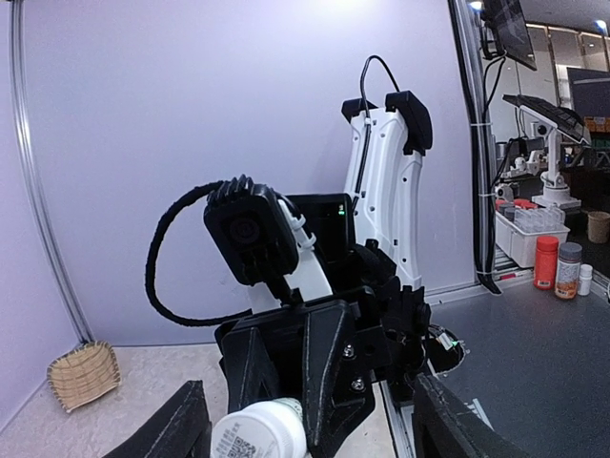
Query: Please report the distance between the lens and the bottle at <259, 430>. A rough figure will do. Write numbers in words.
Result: ninety millimetres
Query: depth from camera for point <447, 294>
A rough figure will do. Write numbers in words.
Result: six hundred eighty-one millimetres
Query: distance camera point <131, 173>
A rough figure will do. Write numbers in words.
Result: six hundred fifty-one millimetres
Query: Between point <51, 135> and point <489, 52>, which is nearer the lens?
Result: point <489, 52>
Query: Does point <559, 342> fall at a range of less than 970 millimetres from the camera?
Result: yes
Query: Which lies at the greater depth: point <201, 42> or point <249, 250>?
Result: point <201, 42>
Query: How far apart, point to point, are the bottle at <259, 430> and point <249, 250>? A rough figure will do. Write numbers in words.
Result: ninety-three millimetres
